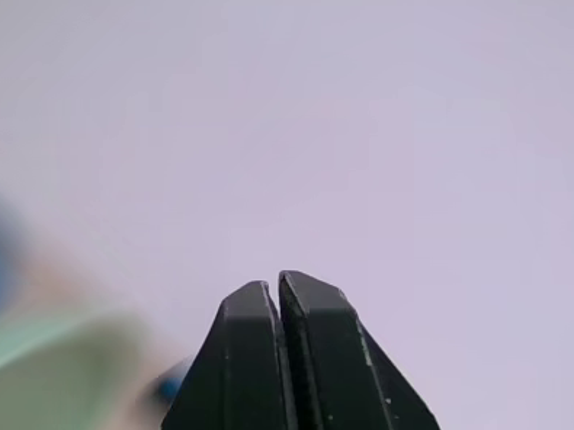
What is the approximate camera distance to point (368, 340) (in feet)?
0.243

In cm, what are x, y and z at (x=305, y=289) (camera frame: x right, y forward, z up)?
(0.3, 8.4, -1.1)

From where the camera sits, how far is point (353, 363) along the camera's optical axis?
6.9cm

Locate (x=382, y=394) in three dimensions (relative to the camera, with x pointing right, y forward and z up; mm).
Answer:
(11, 67, -21)

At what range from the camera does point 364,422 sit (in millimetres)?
63

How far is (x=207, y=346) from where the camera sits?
72 millimetres

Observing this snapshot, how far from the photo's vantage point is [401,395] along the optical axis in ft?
0.222

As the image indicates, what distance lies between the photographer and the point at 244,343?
71mm

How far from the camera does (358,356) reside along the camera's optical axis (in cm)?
7.1

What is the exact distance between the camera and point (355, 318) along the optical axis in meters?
0.077

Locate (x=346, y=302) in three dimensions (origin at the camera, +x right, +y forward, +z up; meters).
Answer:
(0.008, 0.081, -0.012)

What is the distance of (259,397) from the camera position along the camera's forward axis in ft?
0.211
